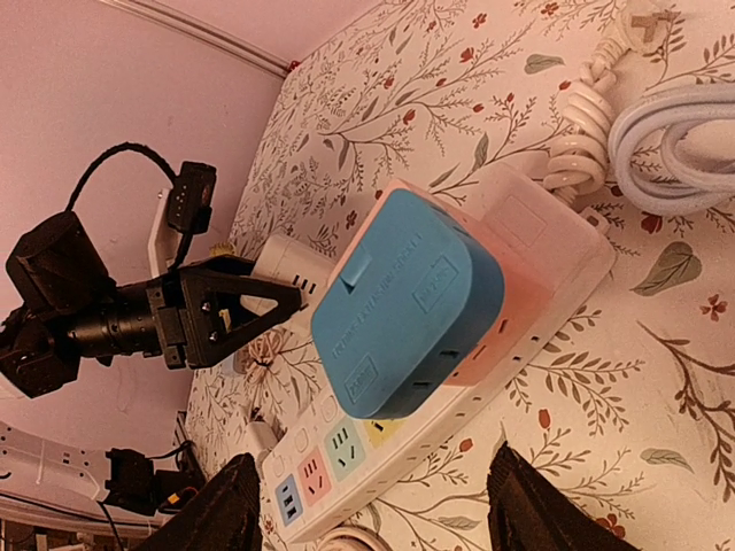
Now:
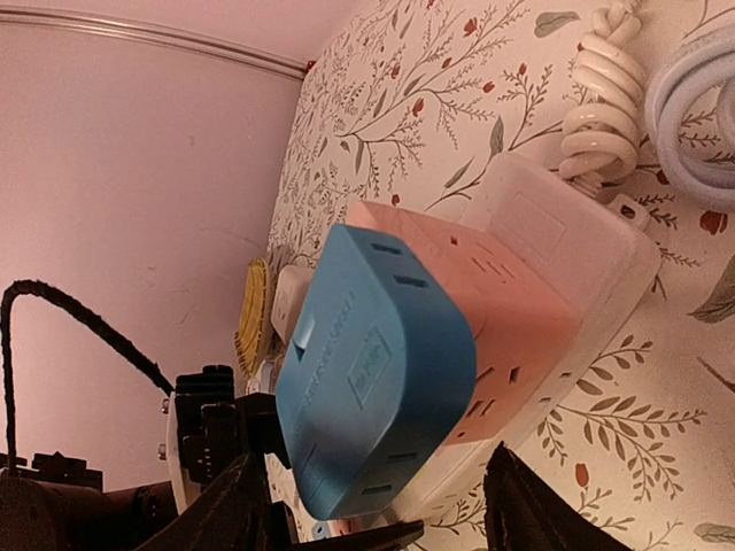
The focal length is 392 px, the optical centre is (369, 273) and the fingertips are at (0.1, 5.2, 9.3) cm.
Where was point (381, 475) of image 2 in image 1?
[428, 371]
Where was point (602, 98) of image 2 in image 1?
[583, 130]
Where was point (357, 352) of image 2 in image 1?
[423, 275]
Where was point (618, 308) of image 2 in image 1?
[581, 287]
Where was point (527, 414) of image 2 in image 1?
[502, 370]
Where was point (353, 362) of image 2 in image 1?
[418, 282]
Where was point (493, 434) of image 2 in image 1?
[475, 382]
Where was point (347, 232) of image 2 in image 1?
[410, 193]
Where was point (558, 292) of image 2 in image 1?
[537, 270]
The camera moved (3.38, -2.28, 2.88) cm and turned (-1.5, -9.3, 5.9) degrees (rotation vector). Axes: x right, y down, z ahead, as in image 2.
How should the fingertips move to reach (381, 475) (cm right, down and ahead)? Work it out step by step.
Same point in image 1: (428, 371)
Lens distortion: too large to triangulate
Depth by eye ≈ 7.6 cm
Right of the camera ≈ 0.3 cm
Down from the camera ≈ 4.3 cm
From the fingertips = (right, down, depth) - fingertips = (0.3, 4.3, 7.6) - (0.1, 5.2, 9.3) = (0.2, -0.9, -1.7) cm
Between the fingers? maybe
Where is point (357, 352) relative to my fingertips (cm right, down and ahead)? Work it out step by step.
Same point in image 1: (423, 275)
Lens distortion: small
Corrected for the turn = (423, 275) rotated by (1.5, 9.3, -5.9) degrees = (489, 255)
Shift in x = 489 - 357 = 132 px
Pixels from centre = 489 - 369 = 120 px
Depth = (focal length * move right - pixels from centre * move ahead) / shift = (392 * 3.38 - 120 * 2.88) / 132 = (1324.96 - 345.6) / 132 = 979.36 / 132 = 7.4 cm
Right of the camera = (x - centre x) * depth / focal length = (357 - 369) * 7.4 / 392 = -0.2 cm
Down from the camera = (y - centre y) * depth / focal length = (352 - 273) * 7.4 / 392 = 1.5 cm
From the fingertips = (right, down, depth) - fingertips = (-0.2, 1.5, 7.4) - (0.1, 5.2, 9.3) = (-0.3, -3.7, -1.9) cm
Between the fingers? no
